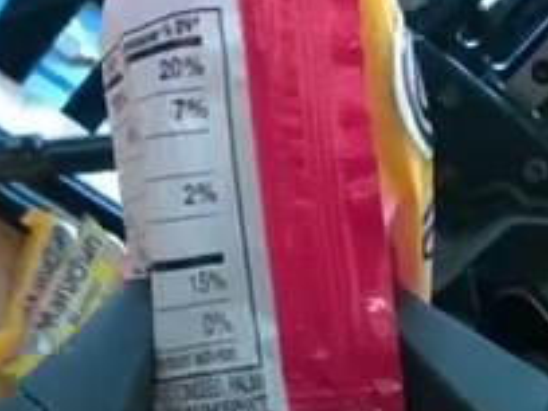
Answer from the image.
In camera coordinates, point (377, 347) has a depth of 0.09 m.
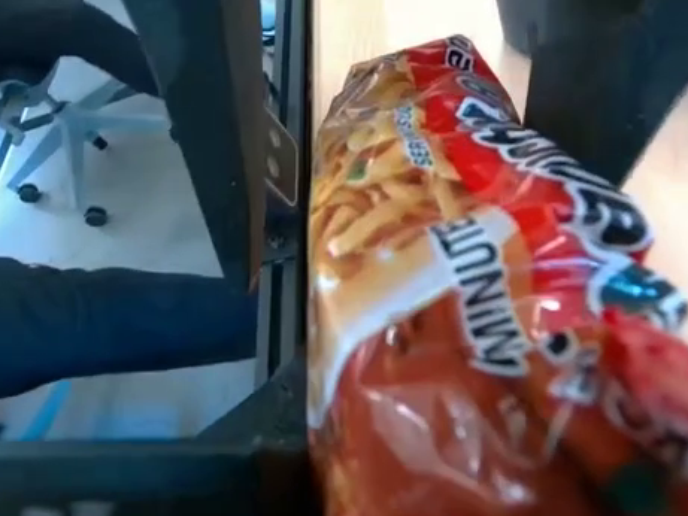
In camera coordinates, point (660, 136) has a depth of 0.20 m.
